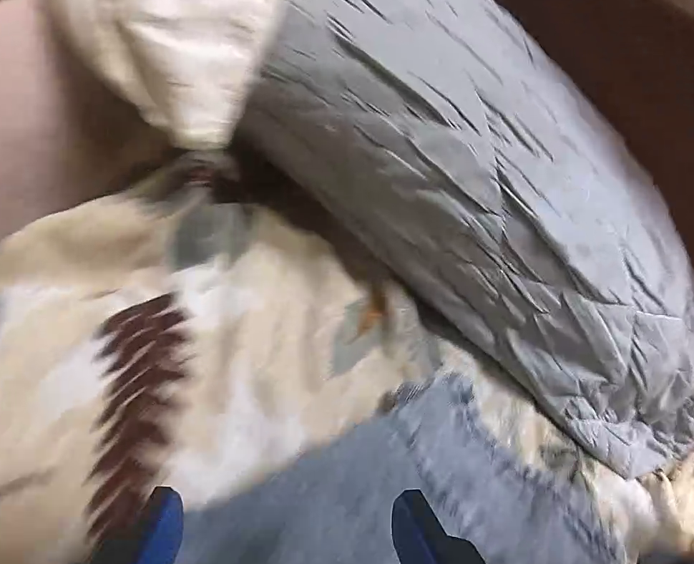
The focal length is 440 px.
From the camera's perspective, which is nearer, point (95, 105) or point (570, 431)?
point (570, 431)

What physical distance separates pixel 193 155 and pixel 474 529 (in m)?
0.283

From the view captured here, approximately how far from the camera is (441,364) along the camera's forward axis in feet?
0.836

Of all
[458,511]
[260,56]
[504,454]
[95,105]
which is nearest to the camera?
[458,511]

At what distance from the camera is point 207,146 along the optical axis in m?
0.244

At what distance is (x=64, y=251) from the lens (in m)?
0.257

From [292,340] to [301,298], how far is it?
3.3 centimetres

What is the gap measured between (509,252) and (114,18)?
0.944ft

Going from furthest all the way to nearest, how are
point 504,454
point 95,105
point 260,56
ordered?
point 95,105
point 260,56
point 504,454

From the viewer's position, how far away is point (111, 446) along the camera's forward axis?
175 mm

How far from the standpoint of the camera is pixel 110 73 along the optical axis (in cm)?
23.2

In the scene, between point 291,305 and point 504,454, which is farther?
point 291,305

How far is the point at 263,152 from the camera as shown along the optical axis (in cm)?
30.9

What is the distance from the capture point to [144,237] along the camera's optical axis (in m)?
0.267

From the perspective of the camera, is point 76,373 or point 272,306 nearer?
point 76,373

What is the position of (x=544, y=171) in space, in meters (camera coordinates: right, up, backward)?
(0.117, 0.070, -0.238)

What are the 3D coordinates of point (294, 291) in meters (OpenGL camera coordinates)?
(-0.033, -0.006, -0.274)

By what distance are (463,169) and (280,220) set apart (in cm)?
13.6

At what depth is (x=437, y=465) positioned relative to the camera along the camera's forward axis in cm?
18.7

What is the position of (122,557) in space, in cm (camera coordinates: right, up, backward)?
(-4.3, -5.3, -6.5)

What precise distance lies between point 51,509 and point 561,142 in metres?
0.361

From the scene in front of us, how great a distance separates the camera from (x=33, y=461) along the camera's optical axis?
0.158m

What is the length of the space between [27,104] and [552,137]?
0.380 m
